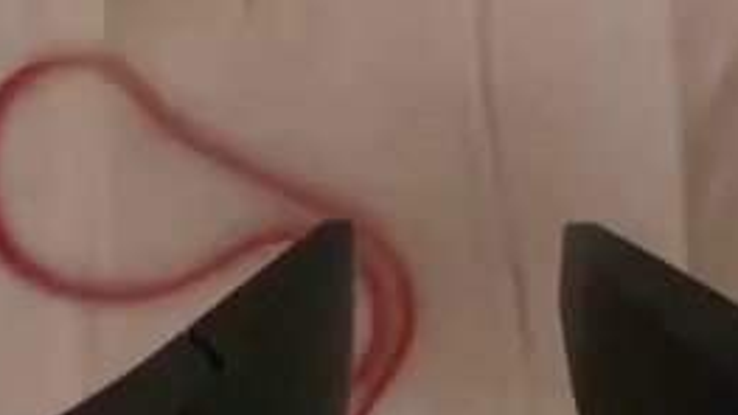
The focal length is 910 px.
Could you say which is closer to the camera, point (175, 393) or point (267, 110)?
point (175, 393)

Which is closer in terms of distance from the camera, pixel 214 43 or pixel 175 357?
pixel 175 357

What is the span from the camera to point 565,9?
5.41 inches

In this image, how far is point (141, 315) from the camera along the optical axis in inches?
5.96

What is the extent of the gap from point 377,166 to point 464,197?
0.047 ft

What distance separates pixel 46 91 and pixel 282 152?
0.135 ft

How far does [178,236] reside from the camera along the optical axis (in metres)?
0.149

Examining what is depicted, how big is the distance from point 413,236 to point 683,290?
0.206 feet

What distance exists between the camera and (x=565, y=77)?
138 millimetres

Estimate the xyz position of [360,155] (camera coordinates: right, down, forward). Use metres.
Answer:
(-0.001, -0.008, 0.144)

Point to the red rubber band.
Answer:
(74,186)

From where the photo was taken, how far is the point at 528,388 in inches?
5.67

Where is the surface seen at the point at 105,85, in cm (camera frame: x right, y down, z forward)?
(-4.3, -2.0, 14.9)

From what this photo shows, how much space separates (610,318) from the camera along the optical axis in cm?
8.9

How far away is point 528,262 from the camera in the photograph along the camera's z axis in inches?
5.59

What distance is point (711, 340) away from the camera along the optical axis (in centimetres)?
7.5

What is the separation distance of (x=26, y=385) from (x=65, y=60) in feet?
0.178
